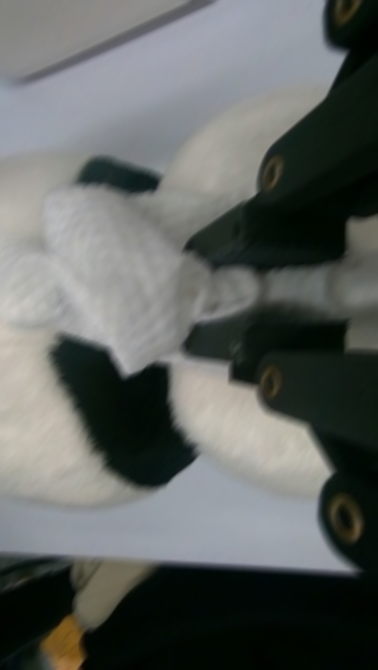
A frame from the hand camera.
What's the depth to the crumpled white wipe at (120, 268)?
3.3 inches
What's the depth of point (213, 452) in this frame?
4.6 inches
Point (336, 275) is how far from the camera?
3.3 inches
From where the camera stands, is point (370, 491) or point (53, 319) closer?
point (370, 491)
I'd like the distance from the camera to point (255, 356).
3.0 inches
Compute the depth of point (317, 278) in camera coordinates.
3.4 inches
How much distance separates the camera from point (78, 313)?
3.6 inches
